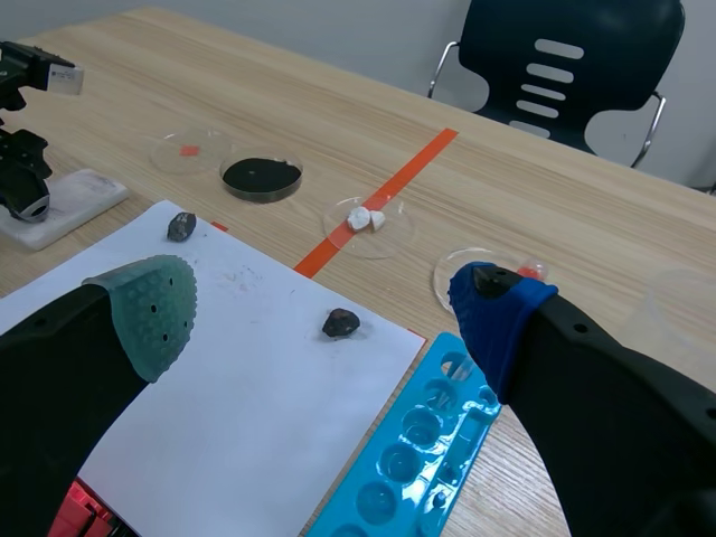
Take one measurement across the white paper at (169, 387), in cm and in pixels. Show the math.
Real size ≈ 21.0 cm
Edge pixels: (99, 495), (257, 252)
Apparent size = √((257 − 99)² + (495 − 252)²) = 290 px
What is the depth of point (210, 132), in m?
0.526
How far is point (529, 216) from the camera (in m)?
0.460
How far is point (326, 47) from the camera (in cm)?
120.0
